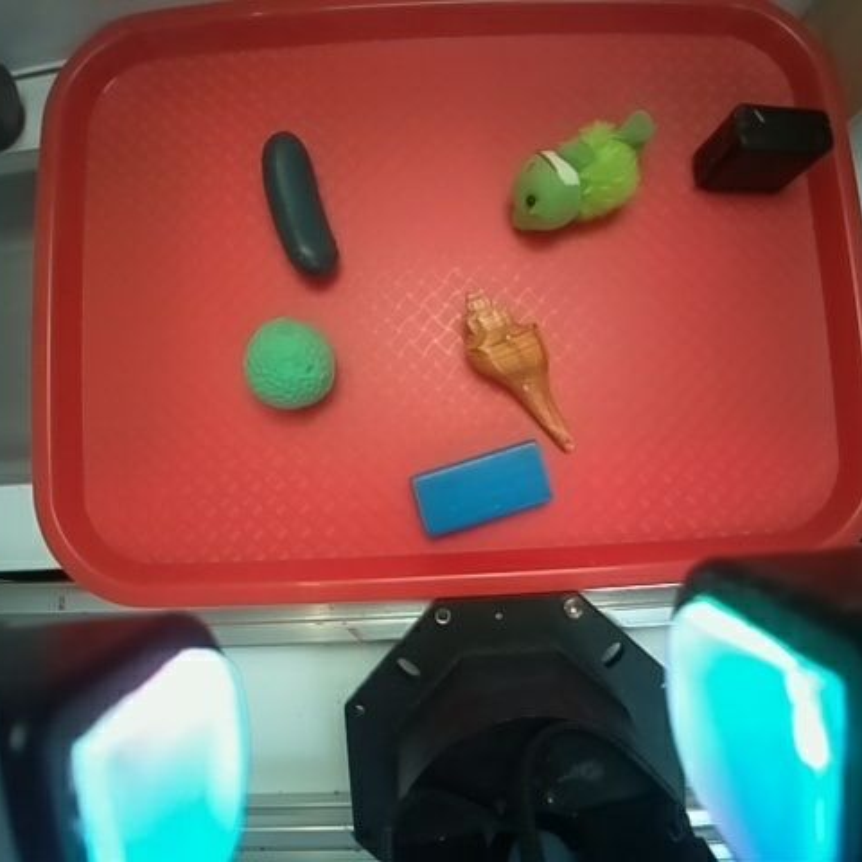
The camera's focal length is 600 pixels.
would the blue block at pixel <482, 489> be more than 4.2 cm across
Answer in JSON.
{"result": false}
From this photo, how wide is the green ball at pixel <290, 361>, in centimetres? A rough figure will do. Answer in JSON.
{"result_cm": 4}
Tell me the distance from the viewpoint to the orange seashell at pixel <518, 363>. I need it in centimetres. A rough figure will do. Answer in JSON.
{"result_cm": 27}
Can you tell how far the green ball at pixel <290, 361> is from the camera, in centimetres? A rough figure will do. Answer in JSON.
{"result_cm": 25}
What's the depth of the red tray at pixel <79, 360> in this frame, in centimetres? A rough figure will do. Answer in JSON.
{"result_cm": 28}
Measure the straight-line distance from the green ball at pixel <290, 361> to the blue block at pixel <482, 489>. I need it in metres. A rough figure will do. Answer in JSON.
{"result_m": 0.10}
